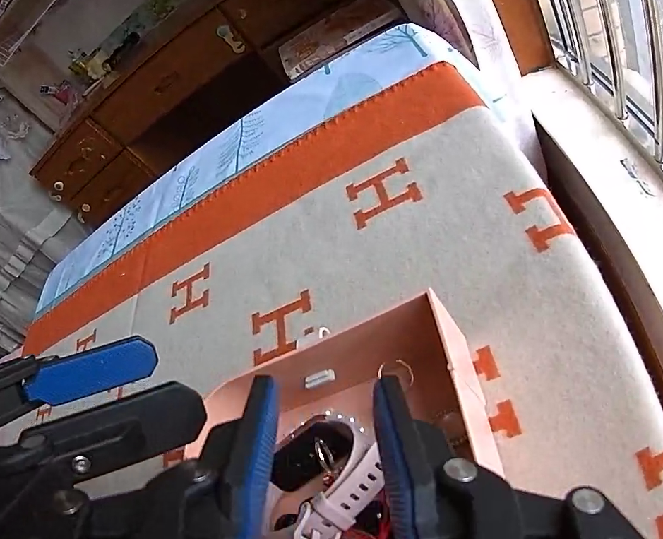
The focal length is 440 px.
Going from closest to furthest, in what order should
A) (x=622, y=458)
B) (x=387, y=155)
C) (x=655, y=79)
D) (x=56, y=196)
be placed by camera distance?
(x=622, y=458) → (x=387, y=155) → (x=655, y=79) → (x=56, y=196)

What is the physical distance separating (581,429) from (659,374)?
501 millimetres

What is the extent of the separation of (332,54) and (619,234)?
56.8 centimetres

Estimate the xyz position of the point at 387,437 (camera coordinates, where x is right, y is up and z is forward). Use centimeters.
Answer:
(1.3, -3.8, 9.3)

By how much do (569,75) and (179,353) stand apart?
2.760 feet

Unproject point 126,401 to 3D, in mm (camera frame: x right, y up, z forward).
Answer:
(-56, -36, 105)

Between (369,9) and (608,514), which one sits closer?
(608,514)

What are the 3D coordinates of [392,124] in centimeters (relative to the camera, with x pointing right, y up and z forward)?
(4.6, 11.0, 31.4)

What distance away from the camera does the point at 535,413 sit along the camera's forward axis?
15.9 cm

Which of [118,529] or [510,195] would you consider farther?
[510,195]

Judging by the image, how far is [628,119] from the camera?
1.870 ft

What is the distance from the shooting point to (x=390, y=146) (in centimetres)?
30.0

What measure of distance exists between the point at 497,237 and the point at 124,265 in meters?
0.393

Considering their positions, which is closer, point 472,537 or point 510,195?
point 472,537

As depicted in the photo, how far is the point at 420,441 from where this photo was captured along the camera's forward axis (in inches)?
3.48

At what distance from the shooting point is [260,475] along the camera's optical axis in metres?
0.082

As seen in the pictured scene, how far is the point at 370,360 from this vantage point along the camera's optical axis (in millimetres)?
192

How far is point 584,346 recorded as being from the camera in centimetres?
16.1

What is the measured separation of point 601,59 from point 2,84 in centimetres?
177.0

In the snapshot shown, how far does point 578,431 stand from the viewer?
0.144m

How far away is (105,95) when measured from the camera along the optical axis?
3.334 feet

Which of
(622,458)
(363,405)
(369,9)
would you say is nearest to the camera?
(622,458)
